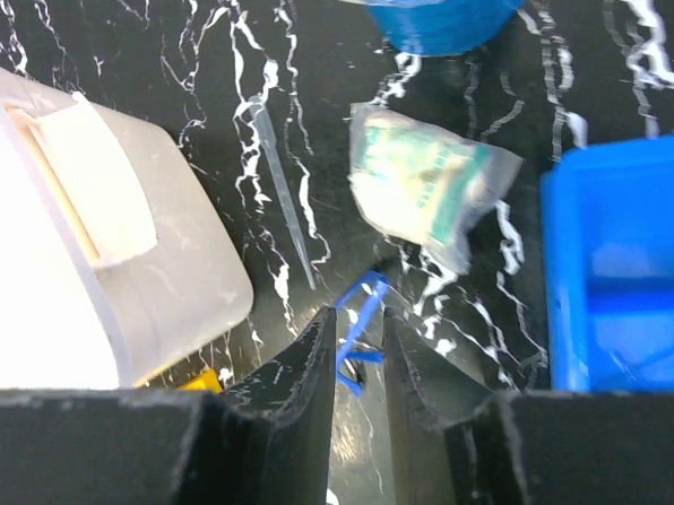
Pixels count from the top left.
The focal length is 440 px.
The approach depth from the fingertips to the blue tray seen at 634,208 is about 0.131 m.
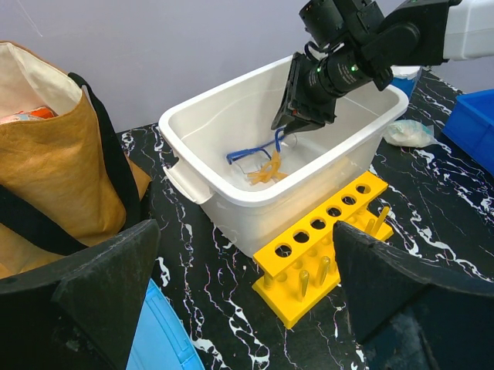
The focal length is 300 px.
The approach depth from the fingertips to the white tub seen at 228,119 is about 0.344 m.
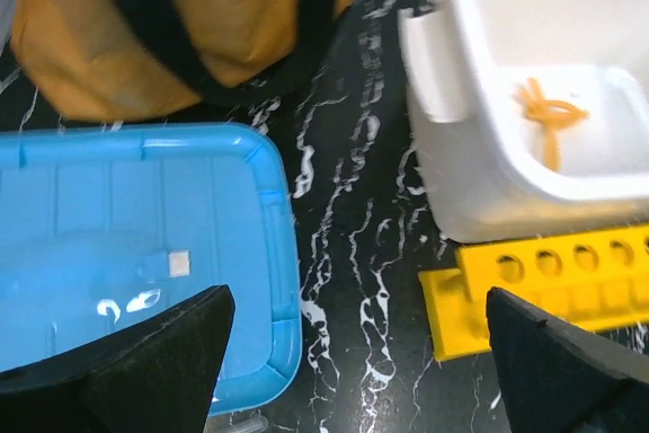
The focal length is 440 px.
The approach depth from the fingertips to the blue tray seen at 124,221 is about 0.163 m.
